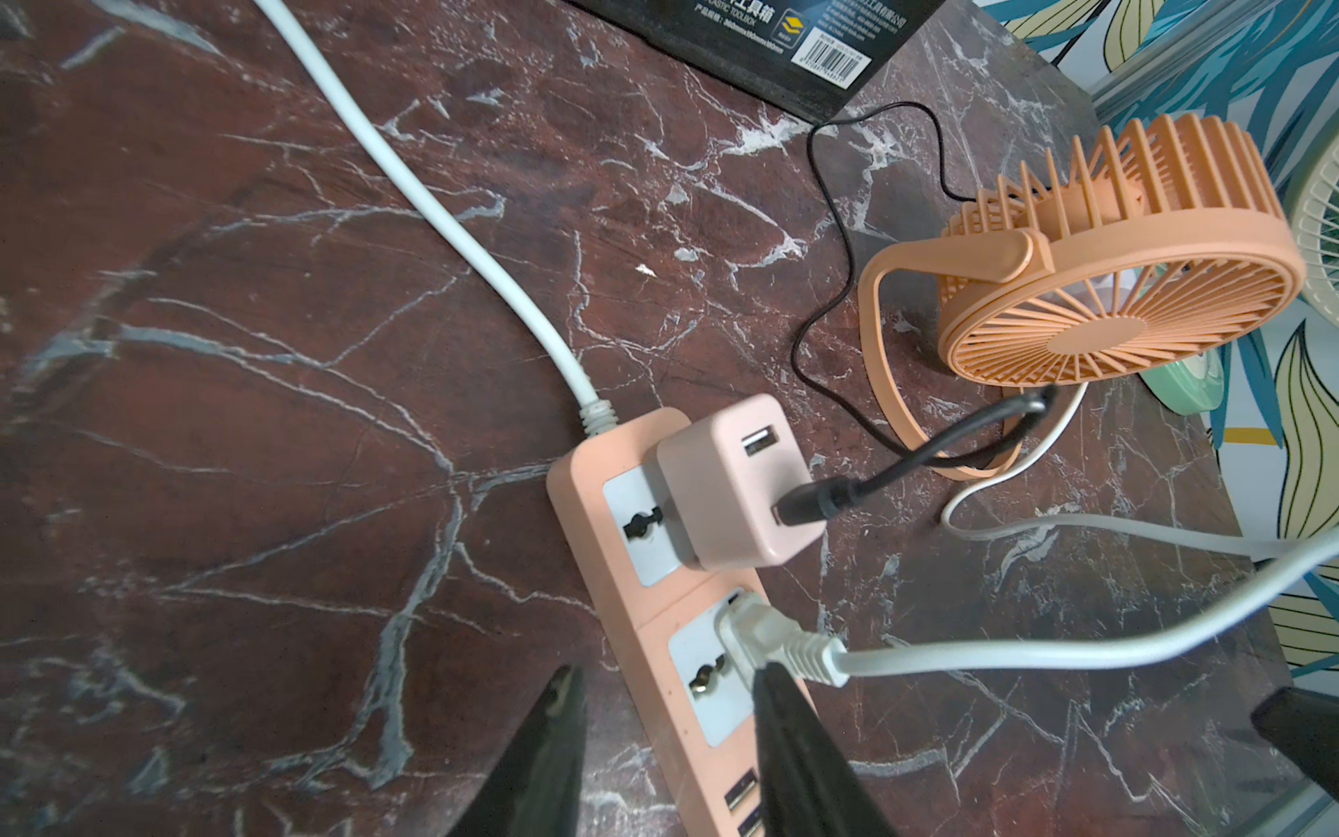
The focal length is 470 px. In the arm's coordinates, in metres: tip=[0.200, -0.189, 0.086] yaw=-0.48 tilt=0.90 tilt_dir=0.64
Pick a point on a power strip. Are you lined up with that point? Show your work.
Power strip: pixel (657, 600)
Going straight down, the gripper lands at: (558, 641)
Gap right in the picture ≈ 0.023 m
Gap up in the picture ≈ 0.013 m
Picture right, in the arm's axes = (cos(yaw), sin(yaw)) = (cos(-0.48), sin(-0.48)) = (0.887, -0.462)
Picture up, in the arm's axes = (-sin(yaw), cos(yaw)) = (0.462, 0.887)
Move = gap right × picture right + gap up × picture up = 0.023 × (0.887, -0.462) + 0.013 × (0.462, 0.887) = (0.026, 0.001) m
New position = tip + move = (0.200, -0.189) + (0.026, 0.001) = (0.226, -0.188) m
Length of the move = √(0.026² + 0.001²) = 0.026 m
Lined up (within 0.02 m)? 0.026 ≥ 0.02, so no
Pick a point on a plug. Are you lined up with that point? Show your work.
Plug: pixel (732, 463)
Going straight down, the gripper lands at: (558, 641)
Gap right in the picture ≈ 0.019 m
Gap up in the picture ≈ 0.045 m
Picture right, in the arm's axes = (cos(yaw), sin(yaw)) = (cos(-0.48), sin(-0.48)) = (0.887, -0.462)
Picture up, in the arm's axes = (-sin(yaw), cos(yaw)) = (0.462, 0.887)
Move = gap right × picture right + gap up × picture up = 0.019 × (0.887, -0.462) + 0.045 × (0.462, 0.887) = (0.038, 0.031) m
New position = tip + move = (0.200, -0.189) + (0.038, 0.031) = (0.238, -0.158) m
Length of the move = √(0.038² + 0.031²) = 0.049 m
Lined up (within 0.02 m)? 0.049 ≥ 0.02, so no
